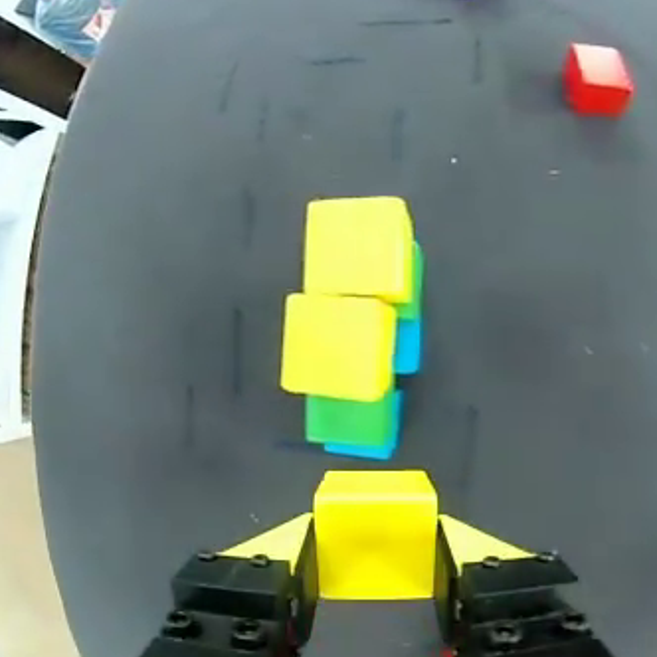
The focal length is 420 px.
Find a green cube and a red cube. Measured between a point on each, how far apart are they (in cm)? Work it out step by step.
Green cube: pixel (331, 422), depth ≈ 15.9 cm
Red cube: pixel (596, 76), depth ≈ 15.5 cm
Offset across the image ≈ 21.6 cm
Depth offset = 15.9 − 15.5 = 0.4 cm
Total distance = √(offset across the image² + depth offset²) = √(21.6² + 0.4²) = 21.6 cm
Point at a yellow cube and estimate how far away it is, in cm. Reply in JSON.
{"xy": [359, 240], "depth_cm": 12.2}
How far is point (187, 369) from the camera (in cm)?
23.4
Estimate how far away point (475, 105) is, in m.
0.197
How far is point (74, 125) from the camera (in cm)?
25.1
